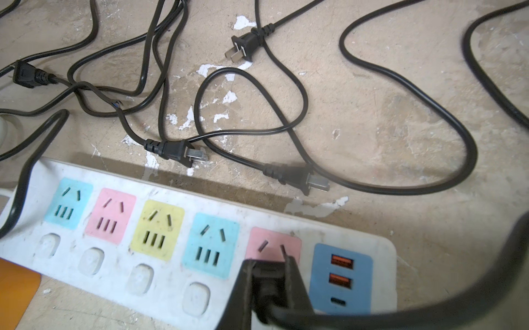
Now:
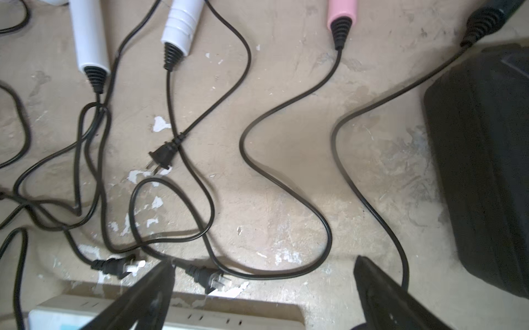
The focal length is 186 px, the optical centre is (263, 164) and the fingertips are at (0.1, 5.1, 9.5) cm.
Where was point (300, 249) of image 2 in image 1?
[425, 162]
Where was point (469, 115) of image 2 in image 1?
out of view
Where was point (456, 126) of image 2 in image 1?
out of view
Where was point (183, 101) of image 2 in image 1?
[271, 2]
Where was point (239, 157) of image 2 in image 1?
[337, 56]
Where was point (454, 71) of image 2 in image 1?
out of view
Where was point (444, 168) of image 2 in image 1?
out of view
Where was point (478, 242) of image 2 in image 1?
out of view
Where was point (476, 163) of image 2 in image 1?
out of view
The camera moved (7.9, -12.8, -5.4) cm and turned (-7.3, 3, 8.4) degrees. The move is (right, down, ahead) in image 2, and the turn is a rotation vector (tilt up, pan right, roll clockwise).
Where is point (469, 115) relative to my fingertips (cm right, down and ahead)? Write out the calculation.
In image 1: out of view, so can't triangulate
Depth: about 16.2 cm
Right of the camera: about 18.1 cm
Down from the camera: about -4.0 cm
From the fingertips = (right, down, depth) - fingertips = (18.1, -4.0, 16.2) - (0.1, 5.1, 9.5) = (18.0, -9.1, 6.7) cm
Would the fingertips close on that exact spot? no
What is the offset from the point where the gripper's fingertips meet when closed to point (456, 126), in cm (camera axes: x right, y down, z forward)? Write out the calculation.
In image 1: out of view, so can't triangulate
Depth: about 17.4 cm
Right of the camera: about 18.2 cm
Down from the camera: about -3.3 cm
From the fingertips = (right, down, depth) - fingertips = (18.2, -3.3, 17.4) - (0.1, 5.1, 9.5) = (18.1, -8.4, 7.9) cm
Would the fingertips close on that exact spot? no
